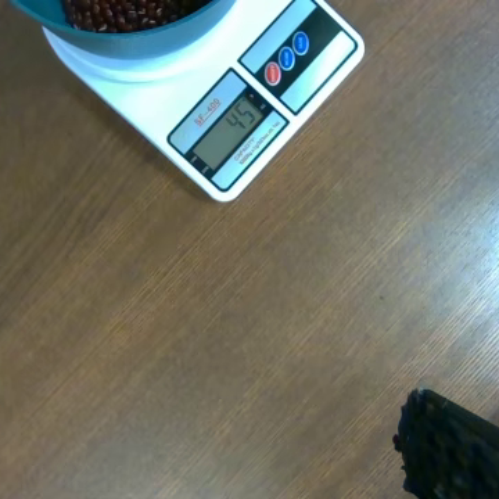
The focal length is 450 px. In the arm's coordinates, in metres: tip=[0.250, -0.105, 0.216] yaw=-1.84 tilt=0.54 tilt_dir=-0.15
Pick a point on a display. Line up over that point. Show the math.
Display: pixel (243, 118)
Spot straight below the gripper: (219, 323)
Offset right in the image ~ 0.016 m
Offset up in the image ~ 0.141 m
Image right, in the arm's axes = (cos(yaw), sin(yaw)) = (cos(-1.84), sin(-1.84)) = (-0.266, -0.964)
Image up, in the arm's axes = (-sin(yaw), cos(yaw)) = (0.964, -0.266)
Move = offset right * image right + offset up * image up = 0.016 * (-0.266, -0.964) + 0.141 * (0.964, -0.266) = (0.132, -0.053) m
Target = tip + move = (0.250, -0.105) + (0.132, -0.053) = (0.382, -0.158) m
Distance to move = sqrt(0.132**2 + (-0.053)**2) = 0.142 m
Lined up to begin with (within 0.02 m)? 0.142 >= 0.02, so no
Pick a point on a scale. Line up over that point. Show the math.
Scale: pixel (218, 99)
Spot straight below the gripper: (219, 323)
Offset right in the image ~ -0.002 m
Offset up in the image ~ 0.154 m
Image right, in the arm's axes = (cos(yaw), sin(yaw)) = (cos(-1.84), sin(-1.84)) = (-0.266, -0.964)
Image up, in the arm's axes = (-sin(yaw), cos(yaw)) = (0.964, -0.266)
Move = offset right * image right + offset up * image up = -0.002 * (-0.266, -0.964) + 0.154 * (0.964, -0.266) = (0.149, -0.039) m
Target = tip + move = (0.250, -0.105) + (0.149, -0.039) = (0.399, -0.144) m
Distance to move = sqrt(0.149**2 + (-0.039)**2) = 0.154 m
Lined up to begin with (within 0.02 m)? 0.154 >= 0.02, so no
